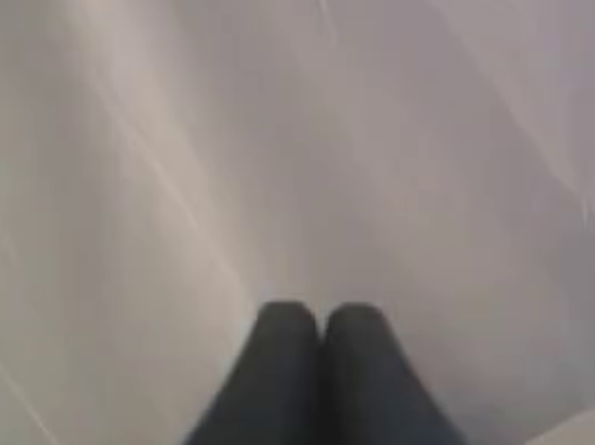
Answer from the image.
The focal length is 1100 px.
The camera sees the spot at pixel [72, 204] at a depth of 833 mm.
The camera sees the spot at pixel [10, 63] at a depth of 812 mm.
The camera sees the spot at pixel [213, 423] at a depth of 92 mm.
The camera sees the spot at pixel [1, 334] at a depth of 865 mm.
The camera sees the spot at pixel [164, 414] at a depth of 865 mm.
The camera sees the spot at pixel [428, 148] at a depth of 785 mm.
